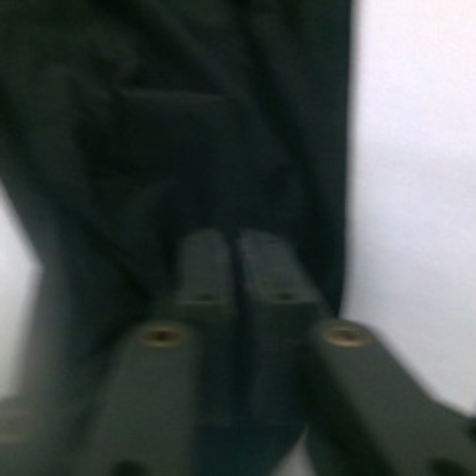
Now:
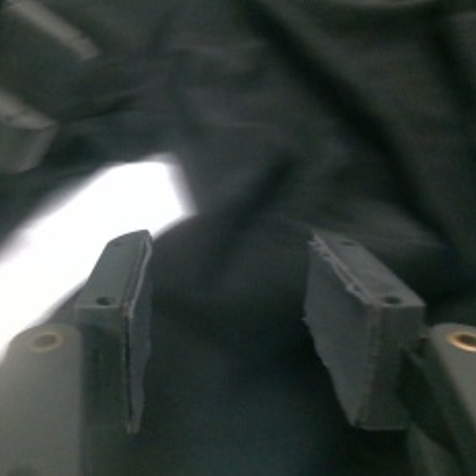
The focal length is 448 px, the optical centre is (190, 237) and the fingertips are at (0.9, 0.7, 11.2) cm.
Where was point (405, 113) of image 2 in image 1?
[209, 45]
